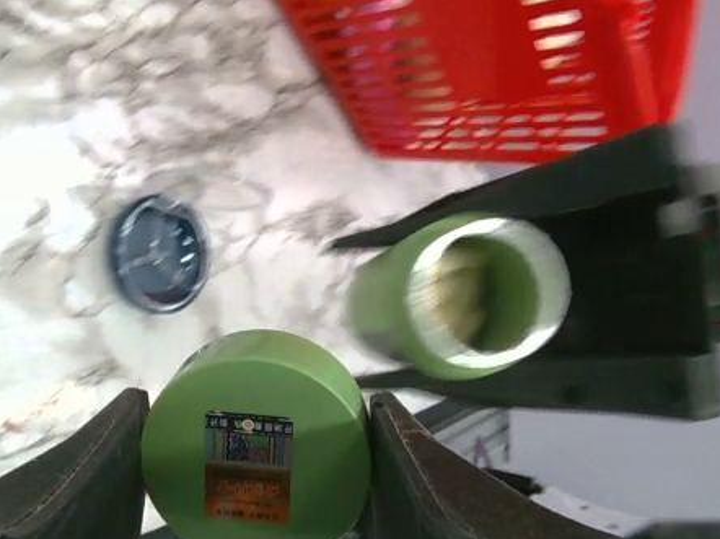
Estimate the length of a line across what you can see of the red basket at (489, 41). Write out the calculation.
Physical size: about 31.7 cm
Opposite edges: (302, 41), (689, 41)
Apparent size = 689 - 302 = 387 px
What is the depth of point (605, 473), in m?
0.803
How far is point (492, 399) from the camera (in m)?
0.234
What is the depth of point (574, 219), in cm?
24.3
